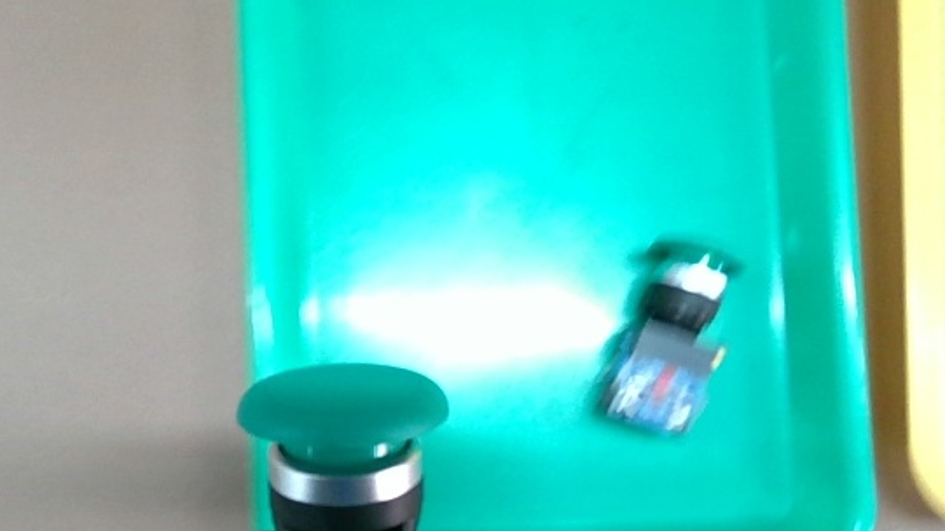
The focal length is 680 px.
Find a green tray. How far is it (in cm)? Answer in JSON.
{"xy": [482, 121], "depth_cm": 30.2}
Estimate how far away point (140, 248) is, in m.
0.30
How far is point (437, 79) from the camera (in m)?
0.30
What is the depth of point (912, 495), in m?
0.29
